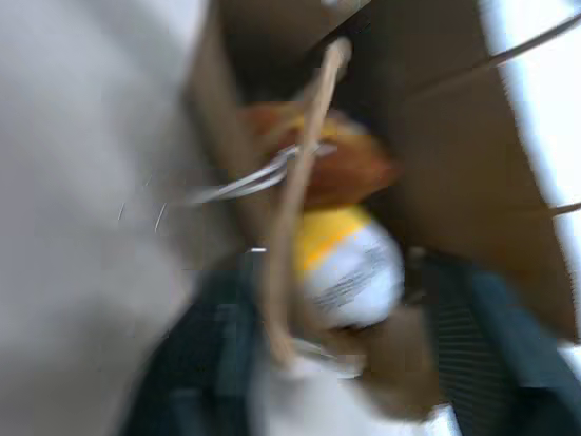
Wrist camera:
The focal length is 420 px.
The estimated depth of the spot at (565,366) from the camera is 6 cm.
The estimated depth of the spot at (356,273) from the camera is 16 cm.
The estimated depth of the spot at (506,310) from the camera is 7 cm.
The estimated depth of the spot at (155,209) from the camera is 16 cm.
